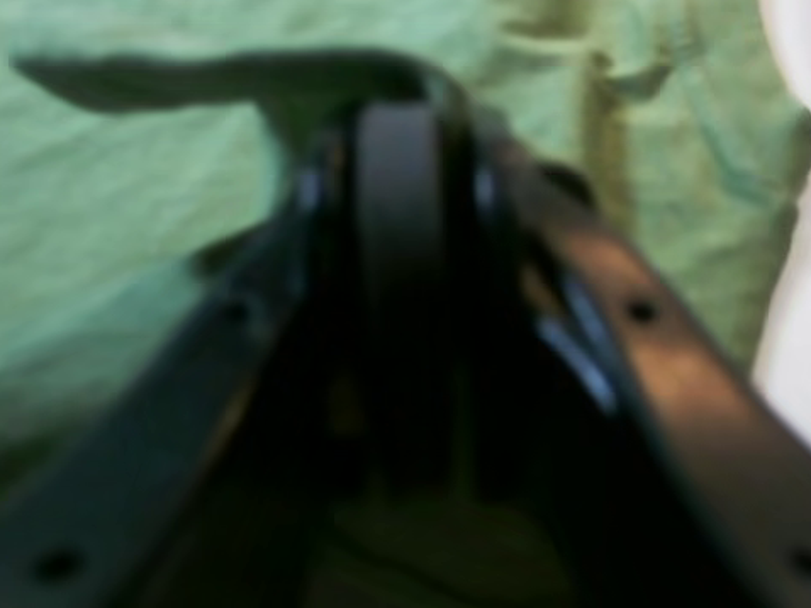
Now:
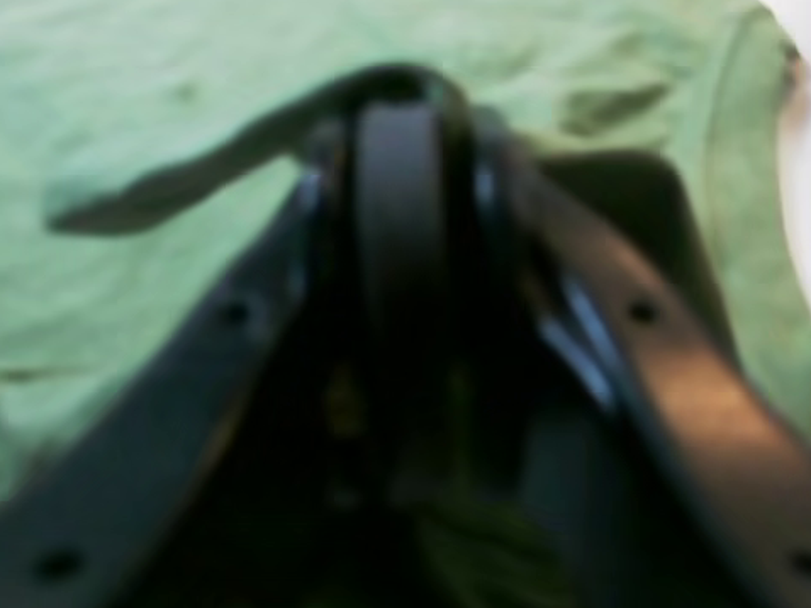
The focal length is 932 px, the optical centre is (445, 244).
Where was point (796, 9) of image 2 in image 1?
out of view
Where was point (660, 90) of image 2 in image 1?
out of view
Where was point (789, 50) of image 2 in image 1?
out of view
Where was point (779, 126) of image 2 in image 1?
out of view
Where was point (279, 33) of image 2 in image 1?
out of view
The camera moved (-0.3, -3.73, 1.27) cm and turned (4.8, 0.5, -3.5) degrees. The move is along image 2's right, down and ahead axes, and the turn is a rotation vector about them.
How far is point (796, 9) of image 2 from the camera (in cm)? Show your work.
Match in image 1: out of view, so can't triangulate
Depth: about 35.3 cm
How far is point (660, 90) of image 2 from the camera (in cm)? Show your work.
Match in image 1: out of view, so can't triangulate
Depth: about 31.9 cm
